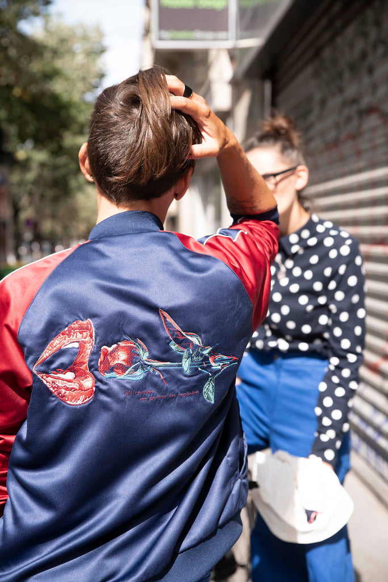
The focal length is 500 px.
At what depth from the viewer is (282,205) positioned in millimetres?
2250

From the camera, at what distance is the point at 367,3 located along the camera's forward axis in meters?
3.82

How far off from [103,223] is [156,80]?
0.36m

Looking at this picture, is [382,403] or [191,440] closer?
[191,440]

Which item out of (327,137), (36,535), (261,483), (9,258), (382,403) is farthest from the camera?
(9,258)

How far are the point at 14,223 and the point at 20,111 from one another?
80.3ft

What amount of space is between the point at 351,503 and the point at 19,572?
1.21 m

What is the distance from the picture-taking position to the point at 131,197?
1.23m

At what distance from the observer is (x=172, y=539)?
46.3 inches

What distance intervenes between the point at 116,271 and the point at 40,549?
63 centimetres

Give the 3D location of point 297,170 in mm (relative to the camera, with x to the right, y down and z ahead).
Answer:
(469, -542, 2273)

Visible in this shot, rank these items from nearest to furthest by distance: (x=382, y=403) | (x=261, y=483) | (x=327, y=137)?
1. (x=261, y=483)
2. (x=382, y=403)
3. (x=327, y=137)

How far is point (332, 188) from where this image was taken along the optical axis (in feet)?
15.6

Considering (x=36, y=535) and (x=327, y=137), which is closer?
(x=36, y=535)

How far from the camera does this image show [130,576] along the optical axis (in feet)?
3.72

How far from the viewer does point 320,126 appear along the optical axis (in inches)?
196

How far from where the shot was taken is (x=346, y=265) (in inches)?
81.2

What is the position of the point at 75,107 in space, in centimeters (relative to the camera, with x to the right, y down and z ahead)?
(-408, -633, 1741)

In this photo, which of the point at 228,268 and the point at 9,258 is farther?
the point at 9,258

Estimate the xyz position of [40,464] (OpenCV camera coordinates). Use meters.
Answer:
(-0.33, 0.38, 1.09)

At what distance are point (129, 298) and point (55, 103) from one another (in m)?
14.6

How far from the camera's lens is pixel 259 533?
2279 millimetres

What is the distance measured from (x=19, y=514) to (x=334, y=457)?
1.31 metres
